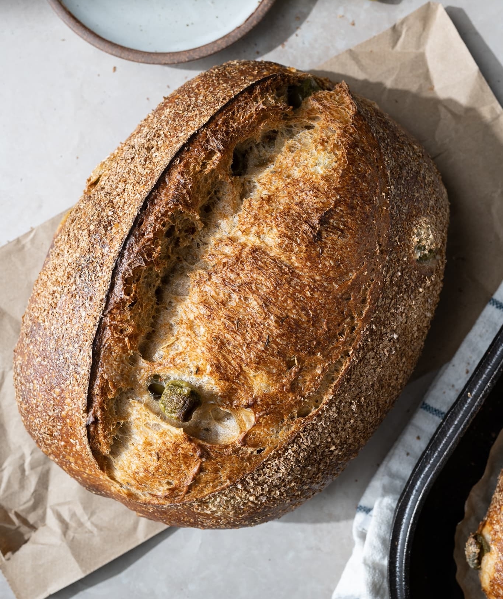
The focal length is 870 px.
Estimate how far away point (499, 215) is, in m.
0.503
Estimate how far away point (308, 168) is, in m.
0.436
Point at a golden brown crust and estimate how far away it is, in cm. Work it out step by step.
Location: (284, 307)
Opposite edges: (97, 490), (374, 109)
Size in pixels = sqrt((374 - 97)**2 + (490 - 109)**2) = 471 px
Physical size ~ 23.5 cm
Depth = focal length * physical size / size in pixels = 870 * 23.5 / 471 = 43.4 cm
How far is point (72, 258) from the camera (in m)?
0.447
